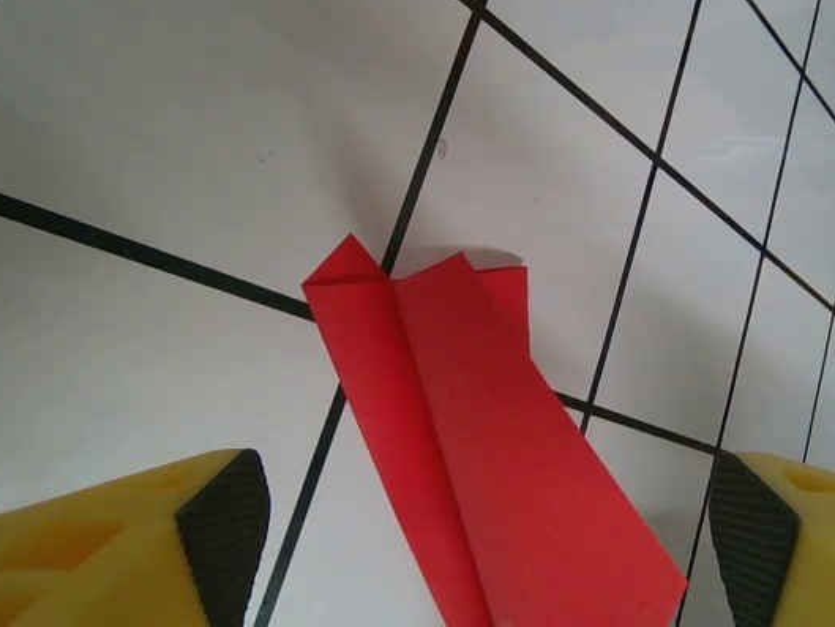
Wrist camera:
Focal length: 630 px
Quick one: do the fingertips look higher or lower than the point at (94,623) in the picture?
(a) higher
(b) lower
(a)
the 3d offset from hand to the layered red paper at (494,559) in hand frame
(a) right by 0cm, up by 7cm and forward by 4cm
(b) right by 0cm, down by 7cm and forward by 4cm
(b)
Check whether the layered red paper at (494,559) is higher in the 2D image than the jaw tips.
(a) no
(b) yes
(a)
